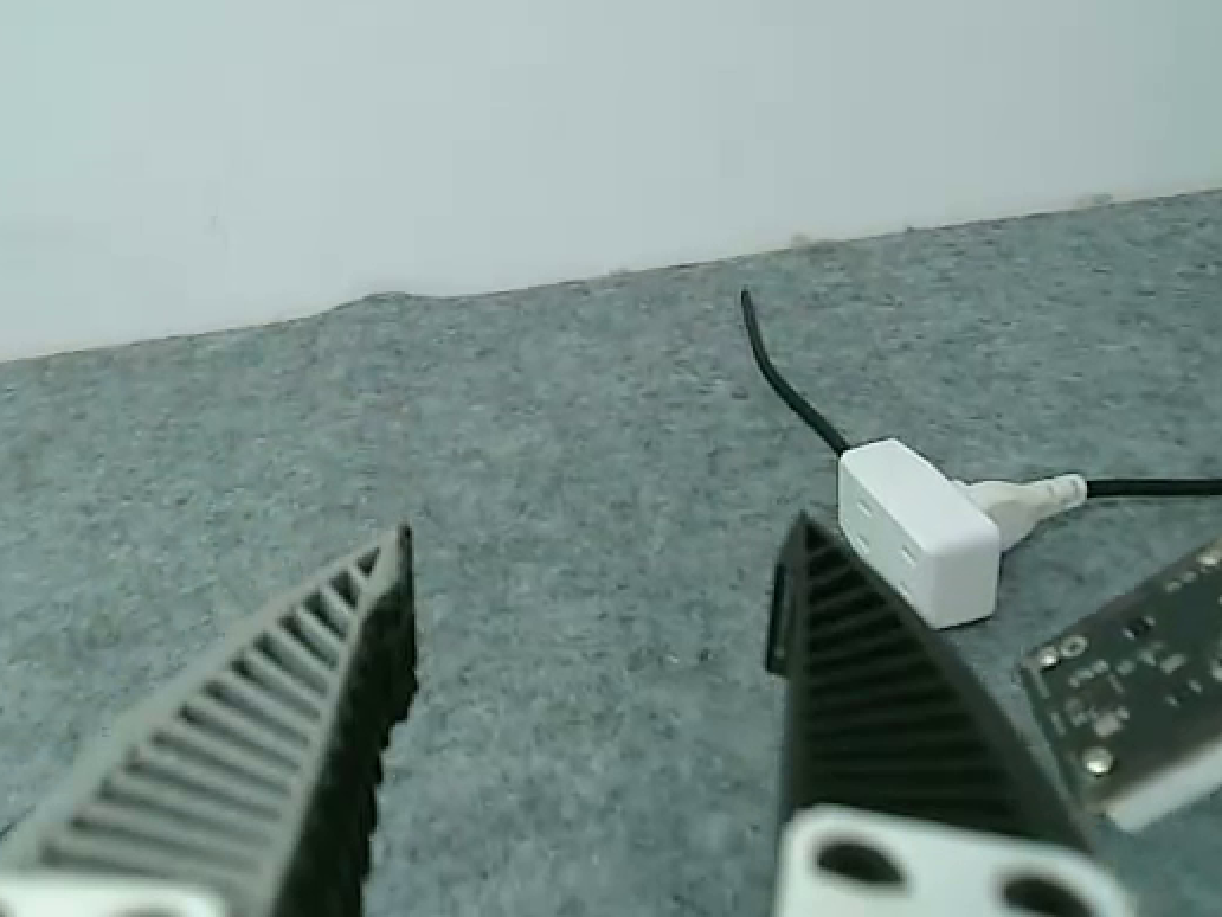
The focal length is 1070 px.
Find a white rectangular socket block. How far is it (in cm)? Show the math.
Location: (910, 522)
Edge pixels: (843, 454), (993, 605)
Size in pixels = √((993 - 843)² + (605 - 454)²) = 213 px
True size ≈ 5.3 cm
Depth = focal length × true size / size in pixels = 1070 × 5.3 / 213 = 26.6 cm
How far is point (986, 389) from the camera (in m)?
0.355
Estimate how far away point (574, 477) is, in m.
0.347
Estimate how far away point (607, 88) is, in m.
0.419
